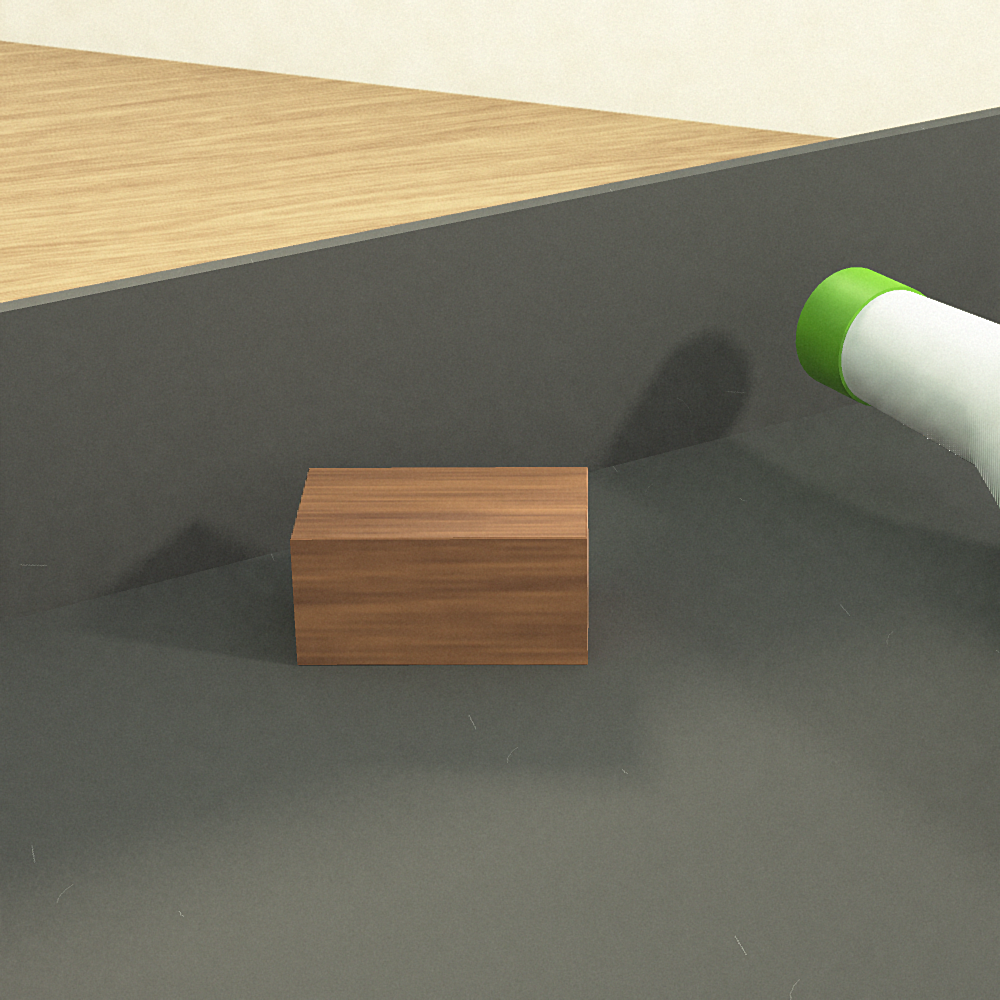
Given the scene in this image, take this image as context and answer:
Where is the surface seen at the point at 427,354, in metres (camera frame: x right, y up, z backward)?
(-0.017, 0.034, -0.605)

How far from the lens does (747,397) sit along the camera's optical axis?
0.659 m

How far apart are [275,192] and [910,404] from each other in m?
2.635

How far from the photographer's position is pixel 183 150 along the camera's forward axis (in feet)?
10.977

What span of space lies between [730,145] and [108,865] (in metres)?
2.909

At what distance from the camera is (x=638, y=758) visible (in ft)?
1.674

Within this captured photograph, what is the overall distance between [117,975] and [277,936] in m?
0.029

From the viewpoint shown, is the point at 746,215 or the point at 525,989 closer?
the point at 525,989

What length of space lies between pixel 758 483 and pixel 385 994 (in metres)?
0.230

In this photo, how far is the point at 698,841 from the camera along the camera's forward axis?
48.1 centimetres

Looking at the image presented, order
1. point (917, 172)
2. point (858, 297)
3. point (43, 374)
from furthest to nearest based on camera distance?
point (917, 172) → point (858, 297) → point (43, 374)

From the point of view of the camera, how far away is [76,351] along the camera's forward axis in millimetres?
558

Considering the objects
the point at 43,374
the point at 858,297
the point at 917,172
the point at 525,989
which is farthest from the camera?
the point at 917,172

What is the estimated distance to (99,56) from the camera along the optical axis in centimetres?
381.1

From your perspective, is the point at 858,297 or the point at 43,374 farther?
the point at 858,297

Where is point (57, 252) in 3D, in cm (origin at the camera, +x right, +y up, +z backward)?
(-51.4, 28.8, -297.1)

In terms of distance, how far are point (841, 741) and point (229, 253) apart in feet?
8.175

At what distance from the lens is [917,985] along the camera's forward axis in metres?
0.437

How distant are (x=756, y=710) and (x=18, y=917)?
158 millimetres

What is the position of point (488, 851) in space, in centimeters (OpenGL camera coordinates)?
(-0.2, -6.6, -48.0)

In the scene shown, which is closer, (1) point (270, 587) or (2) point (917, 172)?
(1) point (270, 587)

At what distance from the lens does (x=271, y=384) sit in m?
0.586

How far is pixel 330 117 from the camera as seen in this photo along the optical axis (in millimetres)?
3477
